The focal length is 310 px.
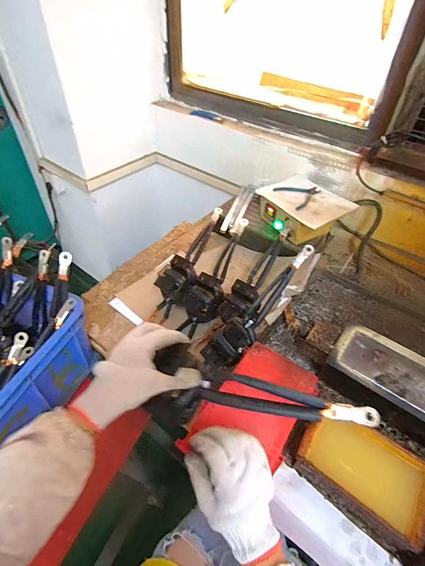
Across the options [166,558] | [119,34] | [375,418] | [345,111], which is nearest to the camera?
[375,418]

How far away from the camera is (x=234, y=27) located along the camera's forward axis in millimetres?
990

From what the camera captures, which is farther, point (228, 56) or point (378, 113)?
point (228, 56)

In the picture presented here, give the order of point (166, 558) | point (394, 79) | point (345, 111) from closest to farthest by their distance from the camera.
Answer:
point (166, 558) < point (394, 79) < point (345, 111)

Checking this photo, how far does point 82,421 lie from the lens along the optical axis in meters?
0.336

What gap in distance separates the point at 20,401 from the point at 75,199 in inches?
41.23

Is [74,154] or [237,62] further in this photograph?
[74,154]

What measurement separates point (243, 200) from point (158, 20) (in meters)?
0.703

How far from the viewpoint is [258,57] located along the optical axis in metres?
1.003

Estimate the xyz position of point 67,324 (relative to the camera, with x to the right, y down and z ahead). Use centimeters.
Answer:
(-29.4, 8.4, 62.0)

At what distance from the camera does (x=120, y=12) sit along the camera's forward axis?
3.359 ft

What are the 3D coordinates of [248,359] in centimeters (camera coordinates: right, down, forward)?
(6.9, 14.6, 58.0)

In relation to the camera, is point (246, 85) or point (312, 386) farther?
point (246, 85)

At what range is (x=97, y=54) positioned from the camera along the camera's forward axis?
1028 mm

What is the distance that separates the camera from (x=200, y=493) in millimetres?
367

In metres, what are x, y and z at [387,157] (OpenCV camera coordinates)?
(0.483, -0.347, 0.843)

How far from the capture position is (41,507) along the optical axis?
1.015 ft

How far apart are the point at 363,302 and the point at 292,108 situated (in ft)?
2.233

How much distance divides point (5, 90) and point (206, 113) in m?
0.739

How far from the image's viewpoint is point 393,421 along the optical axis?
1.929ft

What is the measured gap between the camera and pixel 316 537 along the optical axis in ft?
1.536

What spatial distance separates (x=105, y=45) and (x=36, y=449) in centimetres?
123.3

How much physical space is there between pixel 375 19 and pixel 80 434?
109.4 centimetres
